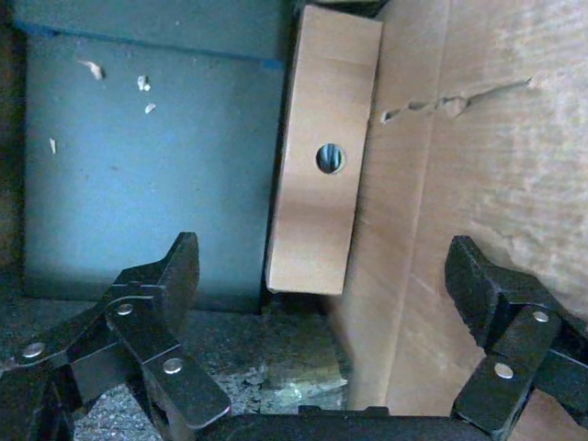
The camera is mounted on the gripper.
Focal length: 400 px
1. The point at column 75, row 68 is how far from the camera?
10.2 in
2. If I'm looking through this camera, how far away is the point at column 30, row 18?
9.5 in
3. what's the real distance the point at column 3, row 97 to the point at column 75, row 68
3.0 in
4. The point at column 259, row 318 vs the point at column 333, row 20: is the first one farther from the camera? Return a boolean.
True
